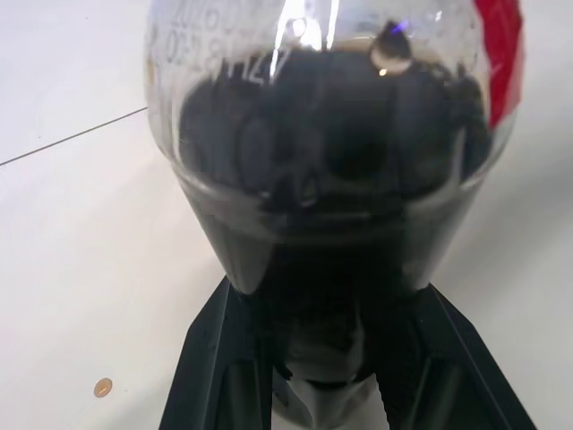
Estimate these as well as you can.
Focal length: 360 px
The 3D distance between the spot at pixel (295, 417) and the spot at pixel (78, 382) comes to 0.091 m.
Measured from the camera, the spot at pixel (361, 321) is 0.065 m away.
Of the spot at pixel (359, 380) and the spot at pixel (78, 382), nearest the camera position is the spot at pixel (359, 380).
The distance separating the spot at pixel (184, 365) and the spot at pixel (184, 350) is roughly 0.003 m.
The camera is separated from the spot at pixel (184, 365) by 0.061 m.
Ranking the spot at pixel (295, 417) and the spot at pixel (184, 350) by depth, the farther comes out as the spot at pixel (295, 417).
The distance between the camera and the spot at pixel (235, 327) comes out to 0.066 m.
Going straight from the spot at pixel (361, 321) to the spot at pixel (359, 380) covers 0.022 m.
